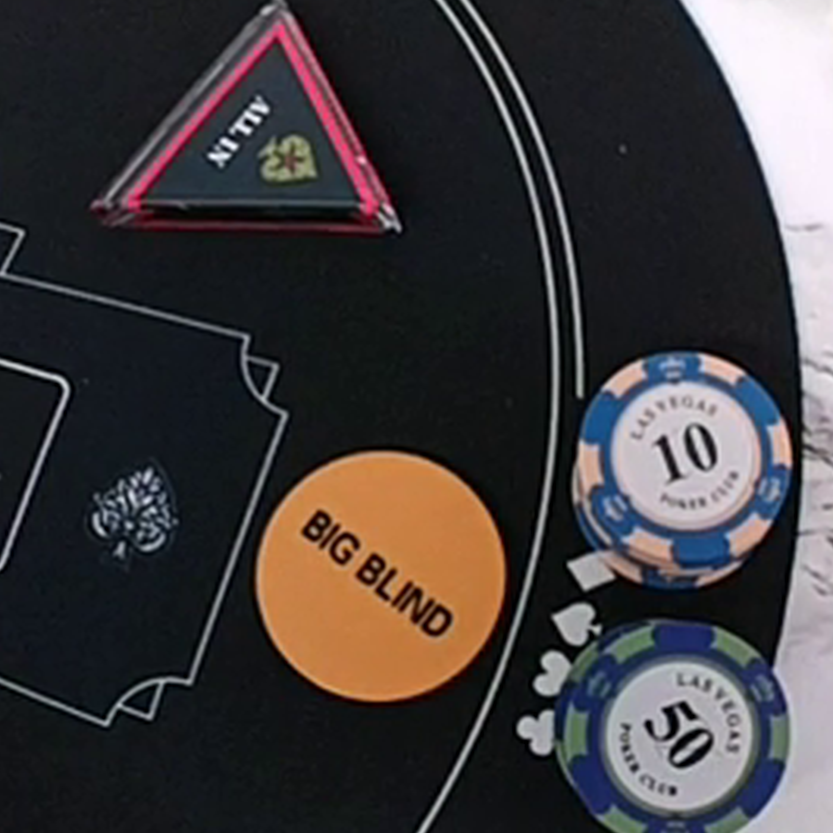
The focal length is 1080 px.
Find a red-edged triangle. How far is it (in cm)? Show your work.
Location: (258, 148)
Edge pixels: (122, 225), (341, 110)
Apparent span = √((341 - 122)² + (225 - 110)²) = 247 px
True span ≈ 5.6 cm
Depth = focal length · true span / apparent span = 1080 · 5.6 / 247 = 24.5 cm
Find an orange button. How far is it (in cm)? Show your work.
Location: (383, 555)
Edge pixels: (258, 576), (505, 576)
Apparent span = 505 - 258 = 247 px
True span ≈ 4.8 cm
Depth = focal length · true span / apparent span = 1080 · 4.8 / 247 = 21.0 cm
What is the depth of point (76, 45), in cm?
25.3
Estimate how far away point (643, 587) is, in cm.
20.5
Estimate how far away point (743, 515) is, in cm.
18.9
